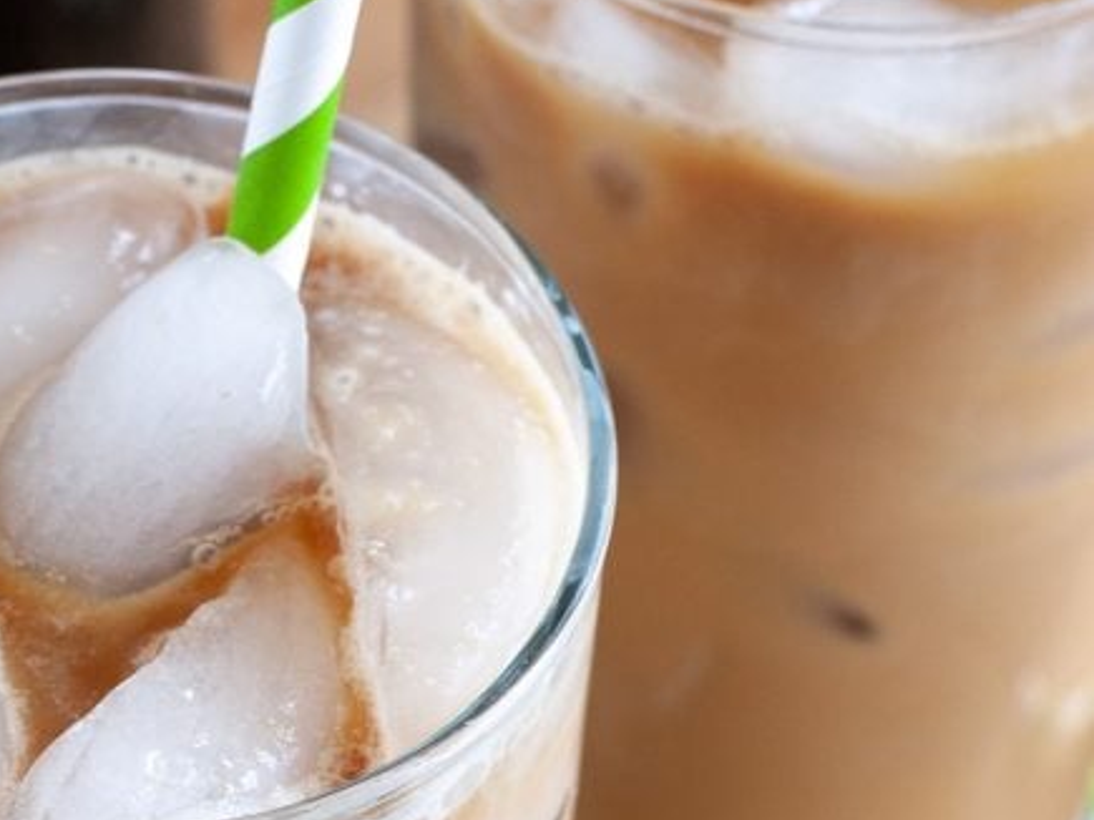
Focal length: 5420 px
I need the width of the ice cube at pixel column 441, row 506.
1.7 centimetres.
